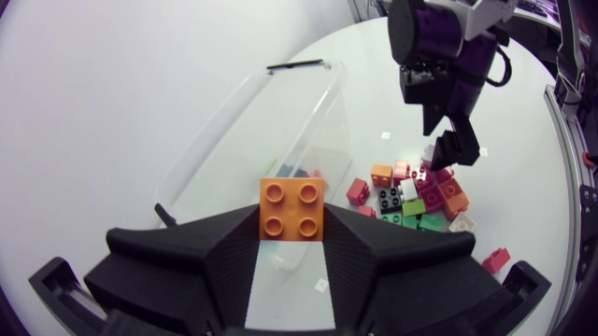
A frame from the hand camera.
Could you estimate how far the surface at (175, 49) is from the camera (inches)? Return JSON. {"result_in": 18.3}
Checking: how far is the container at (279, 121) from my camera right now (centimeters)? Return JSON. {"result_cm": 41.5}
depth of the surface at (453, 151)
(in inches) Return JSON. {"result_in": 7.1}
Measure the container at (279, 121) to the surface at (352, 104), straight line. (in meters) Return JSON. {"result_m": 0.180}
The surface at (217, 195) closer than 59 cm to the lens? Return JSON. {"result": true}
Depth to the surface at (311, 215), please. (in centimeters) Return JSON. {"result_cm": 9.7}
